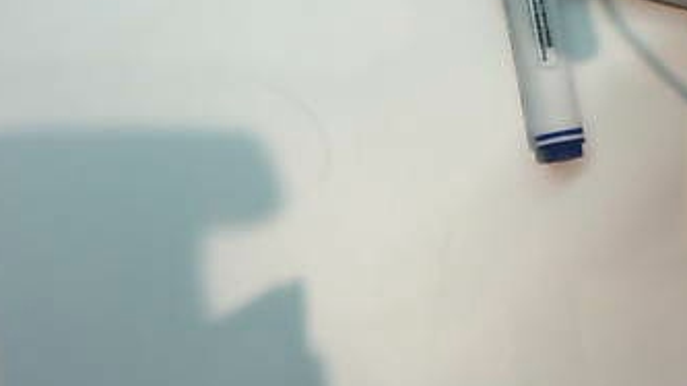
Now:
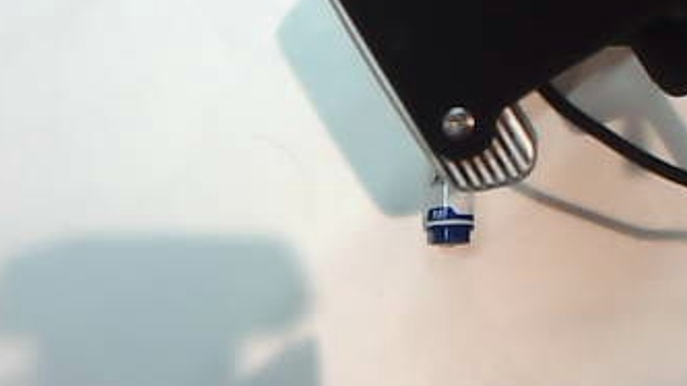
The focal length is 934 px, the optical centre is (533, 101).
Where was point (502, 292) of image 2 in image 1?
[532, 262]
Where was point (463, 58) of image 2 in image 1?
moved
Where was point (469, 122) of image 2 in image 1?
moved
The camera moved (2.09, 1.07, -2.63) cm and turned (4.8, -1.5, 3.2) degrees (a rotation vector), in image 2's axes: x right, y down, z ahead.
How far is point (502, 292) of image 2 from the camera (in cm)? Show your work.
Match in image 1: (532, 262)
Lens distortion: small
Corrected for the turn = (532, 262) rotated by (-4.8, 1.5, -3.2) degrees = (568, 343)
Parallax in x = 568 − 502 = 66 px
Pixels from centre = 568 − 533 = 35 px
Depth = (focal length × move right − pixels from centre × move ahead) / parallax = (934 × 2.09 − 35 × (-2.63)) / 66 = (1952.06 − (-92.05)) / 66 = 2044.11 / 66 = 31.0 cm
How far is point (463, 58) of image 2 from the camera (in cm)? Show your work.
Match in image 1: it moved, so can't triangulate
Depth by eye ≈ 20.3 cm
